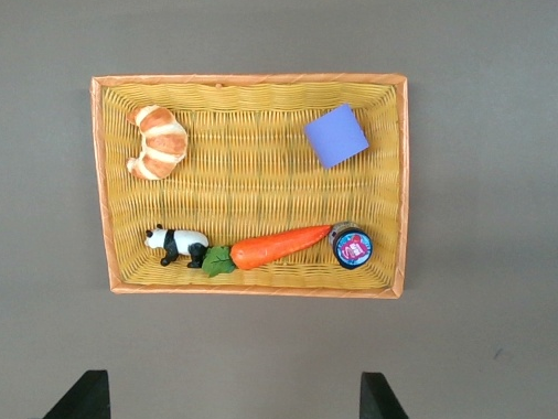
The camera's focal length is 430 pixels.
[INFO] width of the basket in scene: 11 inches
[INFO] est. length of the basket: 16 inches
